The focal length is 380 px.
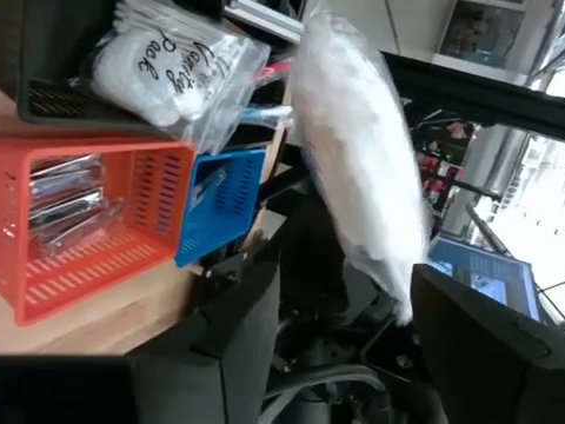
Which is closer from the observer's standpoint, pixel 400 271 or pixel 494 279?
pixel 400 271

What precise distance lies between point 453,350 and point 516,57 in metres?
5.445

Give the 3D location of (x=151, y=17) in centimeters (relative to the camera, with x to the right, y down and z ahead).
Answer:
(-9.3, -13.9, 27.9)

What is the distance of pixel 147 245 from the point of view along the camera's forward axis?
14.15 inches

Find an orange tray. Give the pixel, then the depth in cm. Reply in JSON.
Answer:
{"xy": [87, 224], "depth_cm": 32.2}

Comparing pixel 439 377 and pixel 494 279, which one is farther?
pixel 494 279

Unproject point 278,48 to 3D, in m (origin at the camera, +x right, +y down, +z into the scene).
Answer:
(-0.004, -0.181, 0.428)

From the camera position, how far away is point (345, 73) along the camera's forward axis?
110mm

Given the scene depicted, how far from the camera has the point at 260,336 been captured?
0.082 metres

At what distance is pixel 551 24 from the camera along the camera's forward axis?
13.407ft

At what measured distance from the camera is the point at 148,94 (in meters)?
0.272

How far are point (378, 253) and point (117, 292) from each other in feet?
1.157

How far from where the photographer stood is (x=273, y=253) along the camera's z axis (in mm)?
197

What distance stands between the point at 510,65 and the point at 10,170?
5411mm

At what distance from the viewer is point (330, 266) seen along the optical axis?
18.5cm

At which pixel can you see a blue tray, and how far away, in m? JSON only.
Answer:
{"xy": [221, 201], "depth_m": 0.505}

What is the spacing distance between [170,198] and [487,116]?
33.4cm

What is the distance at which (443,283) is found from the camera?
8.8 centimetres

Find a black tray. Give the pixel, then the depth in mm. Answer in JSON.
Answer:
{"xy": [62, 59], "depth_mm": 265}

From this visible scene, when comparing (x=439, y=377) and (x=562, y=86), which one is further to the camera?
(x=562, y=86)
